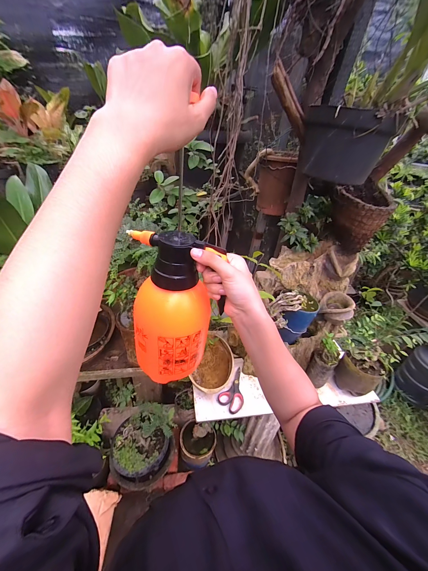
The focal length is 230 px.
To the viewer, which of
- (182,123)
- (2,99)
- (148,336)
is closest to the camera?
(182,123)

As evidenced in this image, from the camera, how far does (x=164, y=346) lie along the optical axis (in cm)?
35.4

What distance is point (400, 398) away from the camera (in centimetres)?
172.3

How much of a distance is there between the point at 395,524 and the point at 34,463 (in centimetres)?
26.8

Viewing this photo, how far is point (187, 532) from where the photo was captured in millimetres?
208

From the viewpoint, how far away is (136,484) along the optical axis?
39.38 inches

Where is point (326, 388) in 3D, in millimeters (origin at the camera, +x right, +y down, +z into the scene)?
(376, 342, 761)

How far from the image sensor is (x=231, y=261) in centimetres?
32.9

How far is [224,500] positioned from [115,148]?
34.3 cm

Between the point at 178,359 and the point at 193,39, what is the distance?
1.036 m

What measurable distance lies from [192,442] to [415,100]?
1.434 m

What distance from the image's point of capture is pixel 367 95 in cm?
41.4

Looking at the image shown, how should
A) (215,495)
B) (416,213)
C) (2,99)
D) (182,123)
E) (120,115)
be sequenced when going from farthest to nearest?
(2,99) → (416,213) → (215,495) → (182,123) → (120,115)

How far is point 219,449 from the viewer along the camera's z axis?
1.261 meters

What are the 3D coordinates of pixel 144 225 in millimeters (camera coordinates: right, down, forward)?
(-276, -240, 908)

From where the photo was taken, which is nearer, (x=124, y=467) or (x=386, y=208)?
(x=386, y=208)

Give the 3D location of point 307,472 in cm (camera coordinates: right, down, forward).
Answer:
(11.7, 23.5, 28.7)

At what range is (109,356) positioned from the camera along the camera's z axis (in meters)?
1.042

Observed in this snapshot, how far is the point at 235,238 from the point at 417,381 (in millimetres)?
1700

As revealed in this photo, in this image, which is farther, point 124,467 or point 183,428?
point 183,428

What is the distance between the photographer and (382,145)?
0.419m

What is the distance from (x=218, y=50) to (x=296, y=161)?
593 mm

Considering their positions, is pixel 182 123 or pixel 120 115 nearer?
pixel 120 115
